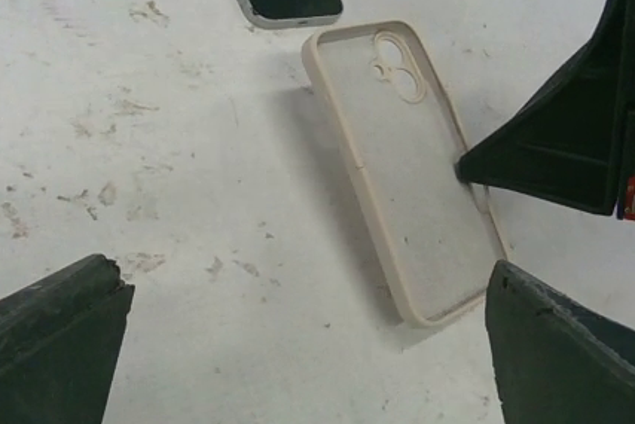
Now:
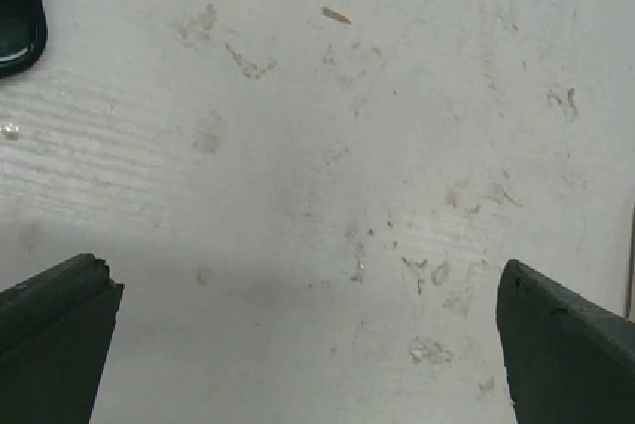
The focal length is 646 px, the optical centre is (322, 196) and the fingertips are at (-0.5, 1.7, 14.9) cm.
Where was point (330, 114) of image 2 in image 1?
out of view
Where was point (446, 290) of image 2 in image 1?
[123, 205]
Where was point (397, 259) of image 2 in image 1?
[54, 200]
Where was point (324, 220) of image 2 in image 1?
out of view
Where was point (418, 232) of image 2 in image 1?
[63, 170]
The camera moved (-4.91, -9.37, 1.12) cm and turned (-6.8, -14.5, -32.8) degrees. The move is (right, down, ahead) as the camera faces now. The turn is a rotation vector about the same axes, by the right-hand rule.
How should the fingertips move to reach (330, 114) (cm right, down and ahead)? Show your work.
Same point in image 1: out of view, so can't triangulate
Depth by eye ≈ 24.7 cm
Right of the camera = (x - centre x) × depth / focal length = (330 - 322) × 24.7 / 646 = 0.3 cm
Down from the camera = (y - centre y) × depth / focal length = (114 - 196) × 24.7 / 646 = -3.1 cm
From the fingertips = (right, down, depth) - fingertips = (0.3, -3.1, 24.7) - (-0.5, 1.7, 14.9) = (0.8, -4.8, 9.8) cm
Between the fingers? no
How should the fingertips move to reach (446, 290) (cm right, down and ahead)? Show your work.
Same point in image 1: (123, 205)
Lens distortion: small
With the camera's turn undone = (123, 205) rotated by (6.8, 14.5, 32.8) degrees = (330, 71)
Disparity in y = 71 - 290 = -219 px
Pixels from centre = 71 - 196 = -125 px
Depth = (focal length × move down - pixels from centre × move ahead) / disparity = (646 × (-9.37) - (-125) × 1.12) / (-219) = (-6053.02 - (-140)) / (-219) = -5913.02 / (-219) = 27.0 cm
Right of the camera = (x - centre x) × depth / focal length = (446 - 322) × 27.0 / 646 = 5.2 cm
Down from the camera = (y - centre y) × depth / focal length = (290 - 196) × 27.0 / 646 = 3.9 cm
From the fingertips = (right, down, depth) - fingertips = (5.2, 3.9, 27.0) - (-0.5, 1.7, 14.9) = (5.7, 2.2, 12.1) cm
Between the fingers? no
